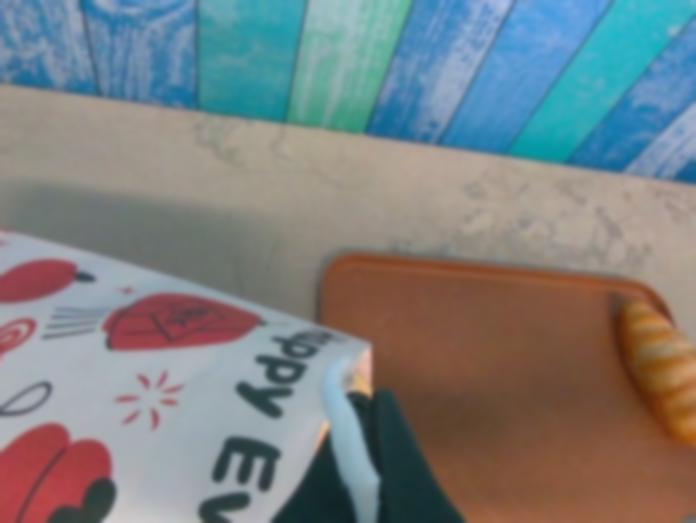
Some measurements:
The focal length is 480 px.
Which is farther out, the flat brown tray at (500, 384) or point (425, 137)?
point (425, 137)
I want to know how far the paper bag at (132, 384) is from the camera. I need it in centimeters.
approximately 15.0cm
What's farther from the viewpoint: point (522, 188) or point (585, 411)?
point (522, 188)
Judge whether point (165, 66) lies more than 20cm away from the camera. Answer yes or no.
yes
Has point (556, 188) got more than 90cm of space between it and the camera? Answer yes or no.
no
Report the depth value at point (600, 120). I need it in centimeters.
approximately 56.9cm
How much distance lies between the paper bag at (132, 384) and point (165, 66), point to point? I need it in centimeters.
approximately 40.9cm
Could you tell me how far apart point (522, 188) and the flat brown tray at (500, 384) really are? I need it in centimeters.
approximately 25.0cm
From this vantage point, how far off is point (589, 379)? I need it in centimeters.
approximately 44.1cm
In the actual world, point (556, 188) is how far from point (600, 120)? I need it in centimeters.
approximately 10.2cm
